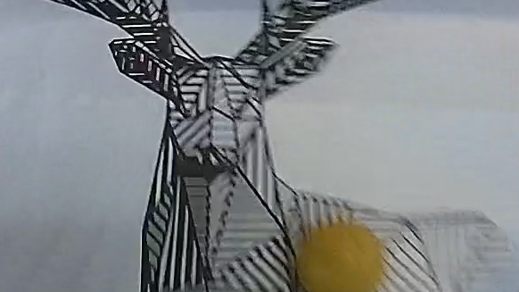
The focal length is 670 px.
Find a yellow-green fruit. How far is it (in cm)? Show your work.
Location: (336, 257)
Edges: (296, 265), (383, 265)
Span in the image = 383 - 296 = 87 px
Actual span ≈ 2.6 cm
Distance = focal length · actual span / span in the image = 670 · 2.6 / 87 = 20.0 cm
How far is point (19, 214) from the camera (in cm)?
20.7
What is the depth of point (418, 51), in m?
0.225
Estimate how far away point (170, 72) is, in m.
0.227
